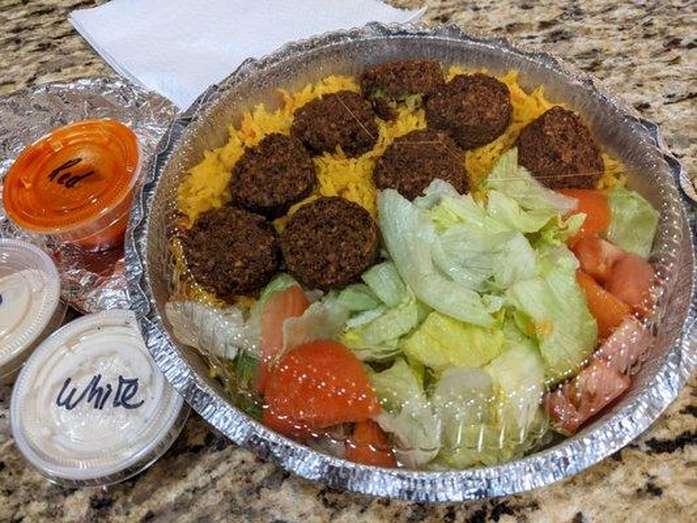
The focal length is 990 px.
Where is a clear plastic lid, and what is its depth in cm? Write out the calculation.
Location: (94, 403)
Edge pixels: (60, 481), (132, 314)
Size in pixels = sqrt((132 - 60)^2 + (481 - 314)^2) = 182 px
True size: about 7.4 cm
Depth = focal length * true size / size in pixels = 990 * 7.4 / 182 = 40.3 cm
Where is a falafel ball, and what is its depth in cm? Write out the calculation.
Location: (330, 242)
Edge pixels: (285, 263), (374, 222)
Size in pixels = sqrt((374 - 285)^2 + (263 - 222)^2) = 98 px
True size: about 3.9 cm
Depth = focal length * true size / size in pixels = 990 * 3.9 / 98 = 39.4 cm
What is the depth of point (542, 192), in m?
0.415
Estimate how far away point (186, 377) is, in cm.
38.3
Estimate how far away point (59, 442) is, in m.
0.395
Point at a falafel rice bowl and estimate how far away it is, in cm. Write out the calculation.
Location: (416, 267)
Edge pixels: (169, 243), (651, 286)
Size in pixels = sqrt((651 - 169)^2 + (286 - 243)^2) = 484 px
True size: about 19.3 cm
Depth = focal length * true size / size in pixels = 990 * 19.3 / 484 = 39.5 cm
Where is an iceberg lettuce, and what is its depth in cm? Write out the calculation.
Location: (419, 260)
Edge pixels: (378, 195), (479, 324)
Size in pixels = sqrt((479 - 378)^2 + (324 - 195)^2) = 164 px
True size: about 6.5 cm
Depth = focal length * true size / size in pixels = 990 * 6.5 / 164 = 39.2 cm
